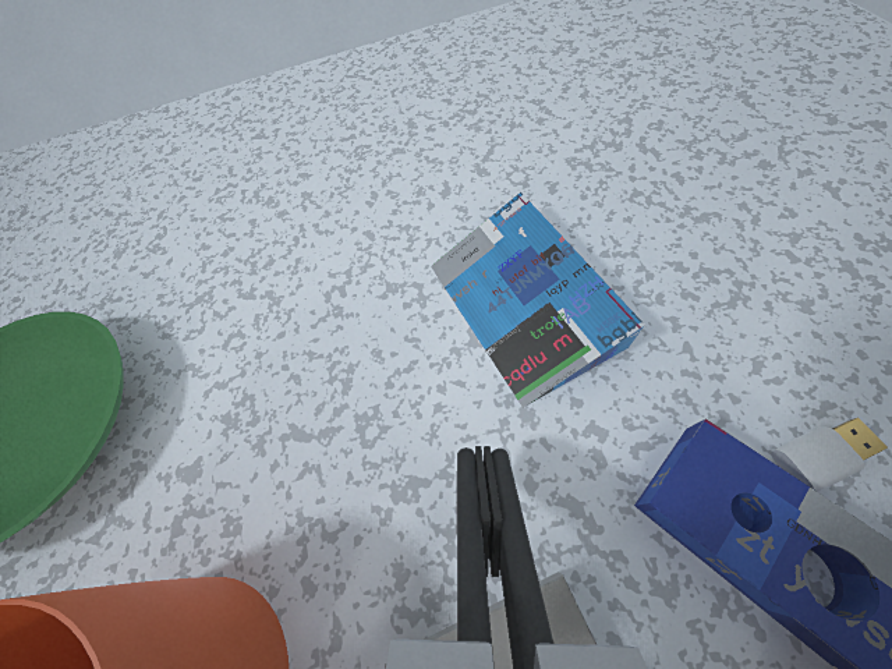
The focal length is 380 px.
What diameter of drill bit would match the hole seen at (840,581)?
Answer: ~19 millimetres.
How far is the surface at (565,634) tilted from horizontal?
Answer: ~0°.
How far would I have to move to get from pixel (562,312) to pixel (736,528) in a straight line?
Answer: ~93 millimetres.
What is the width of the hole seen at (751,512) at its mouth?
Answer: ~12 millimetres.
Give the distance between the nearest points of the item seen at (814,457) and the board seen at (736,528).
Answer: ~4 millimetres.
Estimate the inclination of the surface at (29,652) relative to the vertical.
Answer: ~2°.
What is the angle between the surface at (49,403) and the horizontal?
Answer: ~0°.
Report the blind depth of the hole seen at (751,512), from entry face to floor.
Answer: ~10 millimetres.
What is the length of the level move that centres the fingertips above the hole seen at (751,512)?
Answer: ~86 millimetres.
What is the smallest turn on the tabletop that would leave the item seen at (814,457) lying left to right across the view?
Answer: ~23°.
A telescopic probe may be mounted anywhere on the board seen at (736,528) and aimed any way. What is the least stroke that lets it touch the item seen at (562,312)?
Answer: ~39 millimetres.
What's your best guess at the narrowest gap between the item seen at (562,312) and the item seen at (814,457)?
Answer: ~61 millimetres.
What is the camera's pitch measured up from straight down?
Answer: ~28°.
